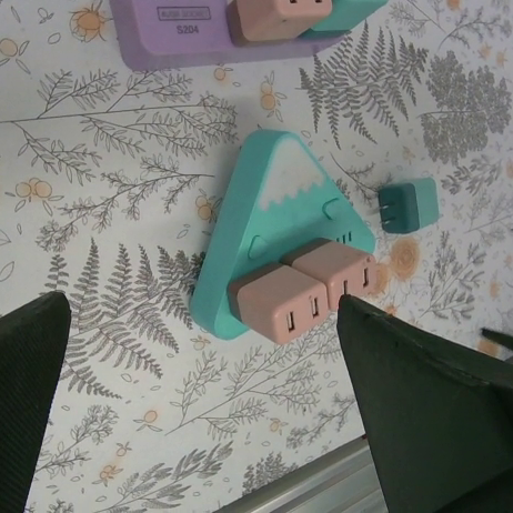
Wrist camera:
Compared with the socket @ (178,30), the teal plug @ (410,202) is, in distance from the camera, farther.
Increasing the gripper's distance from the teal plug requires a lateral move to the left.
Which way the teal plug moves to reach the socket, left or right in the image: left.
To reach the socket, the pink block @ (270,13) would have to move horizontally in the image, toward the left.
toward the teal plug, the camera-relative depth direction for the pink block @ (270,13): farther
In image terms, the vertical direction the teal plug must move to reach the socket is up.
